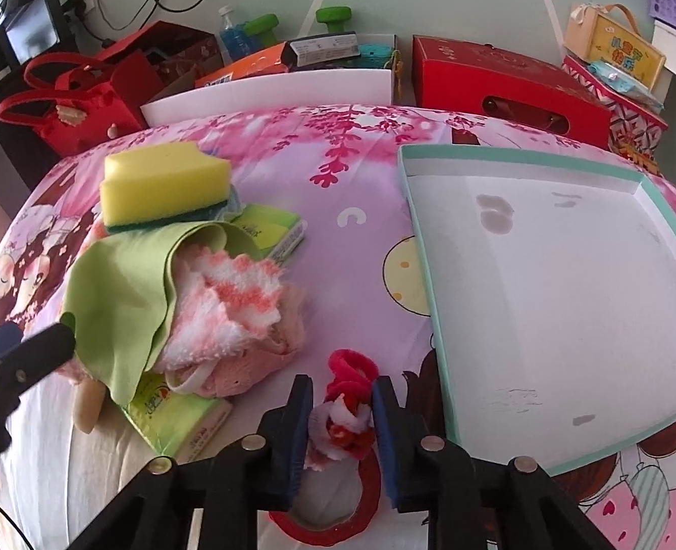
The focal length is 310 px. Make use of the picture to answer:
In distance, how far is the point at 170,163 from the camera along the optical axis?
159 mm

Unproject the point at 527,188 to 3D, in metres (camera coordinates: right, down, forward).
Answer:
(0.164, -0.079, 0.227)

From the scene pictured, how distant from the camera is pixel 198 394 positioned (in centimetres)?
12.7

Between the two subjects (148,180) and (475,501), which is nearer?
(475,501)

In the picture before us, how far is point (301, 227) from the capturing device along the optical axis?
0.206 m

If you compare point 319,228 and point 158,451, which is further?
point 319,228

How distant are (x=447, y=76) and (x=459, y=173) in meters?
0.234

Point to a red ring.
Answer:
(333, 528)

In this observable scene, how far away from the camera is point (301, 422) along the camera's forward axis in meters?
0.093

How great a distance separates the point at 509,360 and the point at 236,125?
36.9 centimetres

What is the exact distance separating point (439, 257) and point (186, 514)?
0.617 feet

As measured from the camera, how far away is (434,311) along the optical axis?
0.141 m

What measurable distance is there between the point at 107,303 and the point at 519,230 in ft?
0.899

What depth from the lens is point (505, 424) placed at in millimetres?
128

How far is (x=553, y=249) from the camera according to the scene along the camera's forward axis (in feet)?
0.614

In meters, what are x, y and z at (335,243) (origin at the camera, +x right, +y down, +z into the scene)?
(-0.001, -0.021, 0.209)

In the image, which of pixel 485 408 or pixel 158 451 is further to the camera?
pixel 485 408

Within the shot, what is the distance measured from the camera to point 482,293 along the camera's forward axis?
17.4 cm
